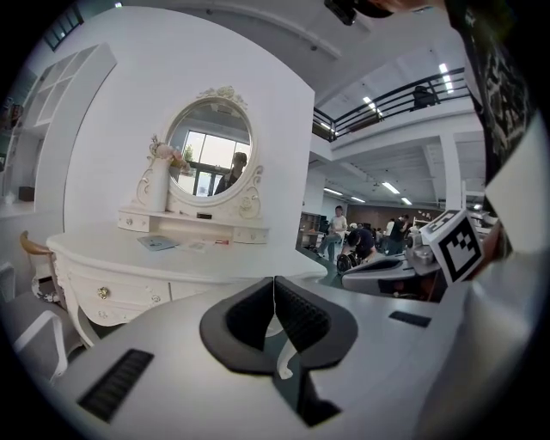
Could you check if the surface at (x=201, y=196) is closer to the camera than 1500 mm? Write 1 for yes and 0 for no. 1
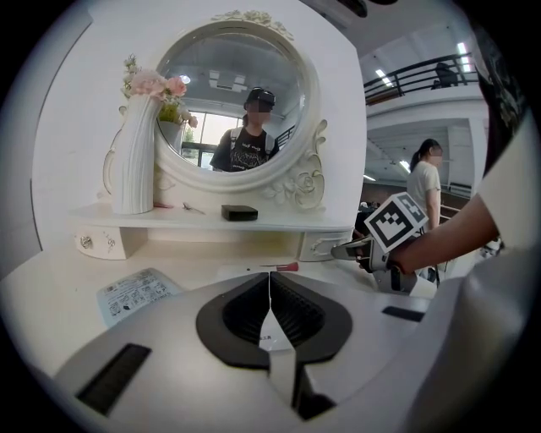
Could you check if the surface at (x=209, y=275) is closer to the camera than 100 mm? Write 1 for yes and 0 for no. 0
